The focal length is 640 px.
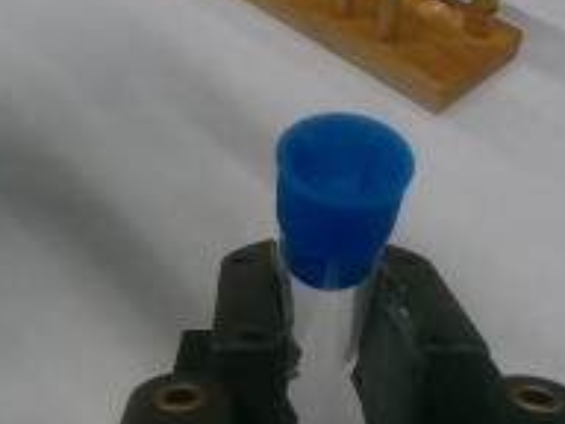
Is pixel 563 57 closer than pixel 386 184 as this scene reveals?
No

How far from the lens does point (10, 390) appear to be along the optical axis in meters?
0.22

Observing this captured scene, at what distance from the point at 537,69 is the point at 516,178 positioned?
0.270 ft

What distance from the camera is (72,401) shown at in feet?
0.71

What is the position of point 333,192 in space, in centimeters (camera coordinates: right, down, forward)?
(0.5, -0.2, 6.5)

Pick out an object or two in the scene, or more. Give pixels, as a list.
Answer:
- clear plastic blue-capped test tube (339, 228)

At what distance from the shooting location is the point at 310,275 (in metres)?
0.07

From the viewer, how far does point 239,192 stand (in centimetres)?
28.0

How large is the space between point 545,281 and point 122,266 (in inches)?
6.58

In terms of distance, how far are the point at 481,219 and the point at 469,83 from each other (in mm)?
81

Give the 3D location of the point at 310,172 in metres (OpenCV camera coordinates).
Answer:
(0.003, -0.004, 0.069)

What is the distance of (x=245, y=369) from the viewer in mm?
71

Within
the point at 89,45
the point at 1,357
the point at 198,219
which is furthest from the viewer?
the point at 89,45

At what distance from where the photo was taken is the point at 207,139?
30.2cm

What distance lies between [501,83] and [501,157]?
0.05 meters

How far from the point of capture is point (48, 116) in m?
0.31

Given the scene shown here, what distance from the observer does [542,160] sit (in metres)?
0.30
